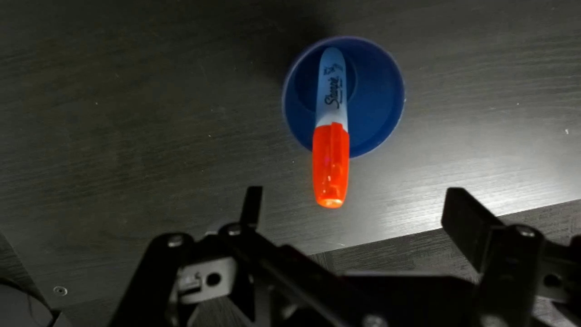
- The red-orange cap @ (x=332, y=136) — how wide is it in reality in centimeters?
- The red-orange cap @ (x=332, y=136): about 2.0 centimeters.
- I'd like to know the distance between the red-orange cap @ (x=332, y=136) and the blue cup @ (x=376, y=94). Use centimeters.
- Straight line: 6.7 centimeters.
